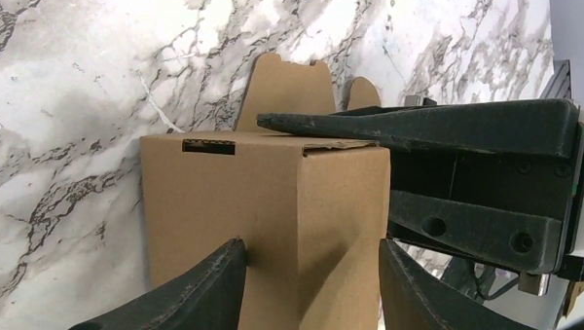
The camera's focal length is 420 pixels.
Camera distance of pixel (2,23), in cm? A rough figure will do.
about 16 cm

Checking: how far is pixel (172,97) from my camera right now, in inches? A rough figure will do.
about 8 in

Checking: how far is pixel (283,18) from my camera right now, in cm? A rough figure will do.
about 24 cm

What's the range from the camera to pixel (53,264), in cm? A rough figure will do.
about 17 cm

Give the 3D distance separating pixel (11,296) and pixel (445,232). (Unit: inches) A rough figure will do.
about 7 in

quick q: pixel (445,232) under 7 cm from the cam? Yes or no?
no

